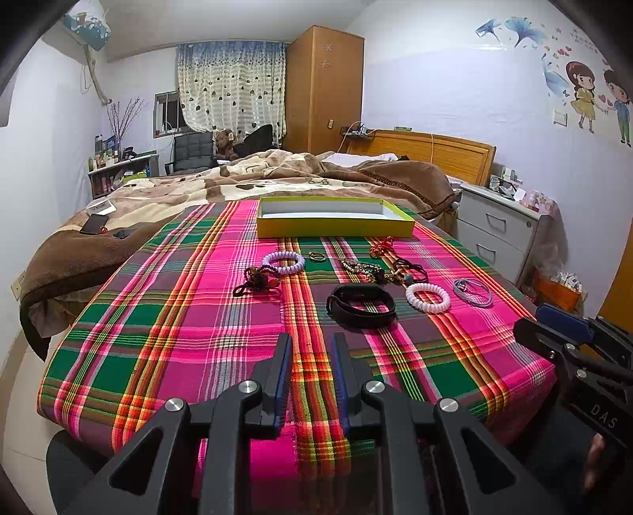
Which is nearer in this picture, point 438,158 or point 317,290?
point 317,290

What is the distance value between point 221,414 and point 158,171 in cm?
283.4

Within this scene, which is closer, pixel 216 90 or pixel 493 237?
pixel 493 237

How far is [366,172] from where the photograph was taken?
3.959 ft

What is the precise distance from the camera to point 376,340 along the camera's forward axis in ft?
0.659

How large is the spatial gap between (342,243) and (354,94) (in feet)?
7.746

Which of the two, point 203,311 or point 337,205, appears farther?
point 337,205

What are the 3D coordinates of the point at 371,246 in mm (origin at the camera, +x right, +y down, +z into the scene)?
(91, -48, 377)

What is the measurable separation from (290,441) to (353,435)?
79 millimetres

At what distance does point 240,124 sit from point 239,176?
1724 mm

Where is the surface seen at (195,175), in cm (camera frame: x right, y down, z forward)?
(-72.1, -61.9, 126.8)

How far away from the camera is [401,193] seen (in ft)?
3.209

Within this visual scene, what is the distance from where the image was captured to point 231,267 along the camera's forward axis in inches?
11.87

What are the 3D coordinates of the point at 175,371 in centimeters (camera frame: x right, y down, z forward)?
(-10.6, 7.3, 15.6)

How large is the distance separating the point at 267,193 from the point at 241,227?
514 millimetres

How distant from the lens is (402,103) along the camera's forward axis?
1529mm

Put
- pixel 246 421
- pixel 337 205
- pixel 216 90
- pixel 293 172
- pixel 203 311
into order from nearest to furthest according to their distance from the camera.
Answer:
1. pixel 246 421
2. pixel 203 311
3. pixel 337 205
4. pixel 293 172
5. pixel 216 90

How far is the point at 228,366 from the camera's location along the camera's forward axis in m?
0.169

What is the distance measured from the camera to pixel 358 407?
0.234ft

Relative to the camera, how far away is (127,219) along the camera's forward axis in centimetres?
63.5

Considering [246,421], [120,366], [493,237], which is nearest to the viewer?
[246,421]

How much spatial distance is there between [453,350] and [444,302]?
6.6 centimetres

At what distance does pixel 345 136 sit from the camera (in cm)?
205.6
